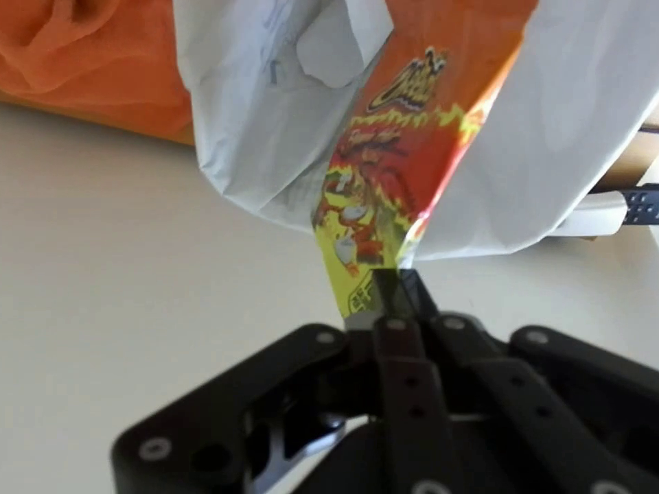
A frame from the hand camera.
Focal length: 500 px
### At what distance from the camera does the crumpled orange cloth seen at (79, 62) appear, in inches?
Along the camera's viewing axis, the crumpled orange cloth seen at (79, 62) is 17.5 in out.

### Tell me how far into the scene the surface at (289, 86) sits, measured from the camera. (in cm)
In this image, the depth of the surface at (289, 86) is roughly 34.9 cm.

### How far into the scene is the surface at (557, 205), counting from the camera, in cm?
In camera coordinates, the surface at (557, 205) has a depth of 27.6 cm.

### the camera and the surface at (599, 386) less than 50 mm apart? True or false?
False

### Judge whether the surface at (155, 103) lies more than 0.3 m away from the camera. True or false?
True

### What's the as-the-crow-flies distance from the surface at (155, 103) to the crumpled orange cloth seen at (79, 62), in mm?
In the real scene, the surface at (155, 103) and the crumpled orange cloth seen at (79, 62) are separated by 115 mm, point to point.

